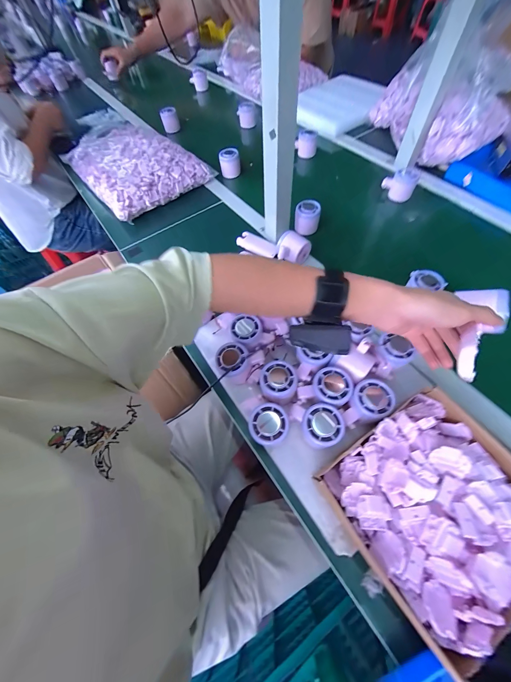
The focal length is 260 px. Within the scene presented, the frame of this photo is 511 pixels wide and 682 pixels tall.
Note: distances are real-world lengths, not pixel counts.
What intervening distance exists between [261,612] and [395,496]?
31.2 centimetres

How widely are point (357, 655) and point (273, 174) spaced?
0.968 meters

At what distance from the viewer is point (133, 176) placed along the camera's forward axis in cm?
68.9

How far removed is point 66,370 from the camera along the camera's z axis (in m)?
0.211

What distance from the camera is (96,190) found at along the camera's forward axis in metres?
0.726

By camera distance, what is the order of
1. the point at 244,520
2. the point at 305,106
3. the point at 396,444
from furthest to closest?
the point at 305,106, the point at 244,520, the point at 396,444

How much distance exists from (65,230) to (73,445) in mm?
1131

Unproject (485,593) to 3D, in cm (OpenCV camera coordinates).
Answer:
(21.8, 23.8, 24.4)

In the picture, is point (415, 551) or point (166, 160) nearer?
point (415, 551)

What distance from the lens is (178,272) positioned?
0.268 meters

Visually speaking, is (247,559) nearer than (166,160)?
Yes

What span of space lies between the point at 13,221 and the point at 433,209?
1.424 meters

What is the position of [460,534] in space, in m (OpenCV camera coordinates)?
(0.209, 0.196, 0.263)

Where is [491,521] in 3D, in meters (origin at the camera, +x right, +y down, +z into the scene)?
(0.245, 0.186, 0.268)

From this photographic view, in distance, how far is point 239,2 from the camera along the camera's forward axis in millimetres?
1009

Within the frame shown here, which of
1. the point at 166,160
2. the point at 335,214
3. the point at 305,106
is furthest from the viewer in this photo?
the point at 305,106

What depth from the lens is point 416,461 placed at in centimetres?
30.9

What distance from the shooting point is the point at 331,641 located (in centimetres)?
53.1

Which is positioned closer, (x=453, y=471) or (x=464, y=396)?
(x=453, y=471)

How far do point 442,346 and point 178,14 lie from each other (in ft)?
5.490

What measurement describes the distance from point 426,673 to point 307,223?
68.8 cm

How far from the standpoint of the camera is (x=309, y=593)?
0.705m

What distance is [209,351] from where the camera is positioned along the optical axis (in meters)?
0.474
